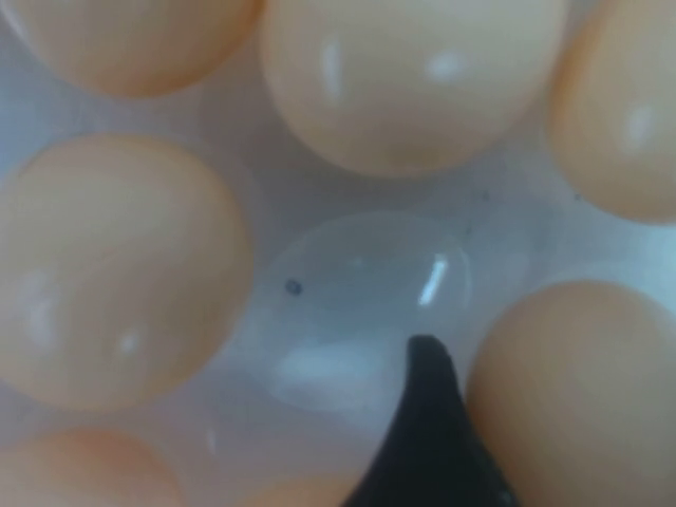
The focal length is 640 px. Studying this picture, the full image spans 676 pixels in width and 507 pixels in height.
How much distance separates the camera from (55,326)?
9.5cm

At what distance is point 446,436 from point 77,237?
5.9cm

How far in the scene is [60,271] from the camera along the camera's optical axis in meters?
0.09

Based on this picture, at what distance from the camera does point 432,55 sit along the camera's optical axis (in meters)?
0.09

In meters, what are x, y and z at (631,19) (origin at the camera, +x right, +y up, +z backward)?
(0.045, 0.036, -0.095)

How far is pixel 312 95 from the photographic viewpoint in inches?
3.65

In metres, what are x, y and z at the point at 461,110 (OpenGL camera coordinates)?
(0.019, 0.021, -0.091)

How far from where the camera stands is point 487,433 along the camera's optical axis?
0.10 m

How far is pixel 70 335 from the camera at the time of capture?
0.10m

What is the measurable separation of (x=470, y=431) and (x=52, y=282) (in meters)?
0.06

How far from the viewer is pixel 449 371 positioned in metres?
0.10

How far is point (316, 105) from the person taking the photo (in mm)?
93

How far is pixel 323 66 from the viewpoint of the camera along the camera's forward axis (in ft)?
0.29

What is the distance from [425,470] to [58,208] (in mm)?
65

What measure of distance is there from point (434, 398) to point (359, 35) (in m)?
0.05

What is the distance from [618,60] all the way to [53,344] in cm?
9.4

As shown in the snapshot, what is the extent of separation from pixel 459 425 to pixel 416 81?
0.05 metres

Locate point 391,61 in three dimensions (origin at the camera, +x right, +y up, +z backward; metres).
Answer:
(0.008, 0.027, -0.087)
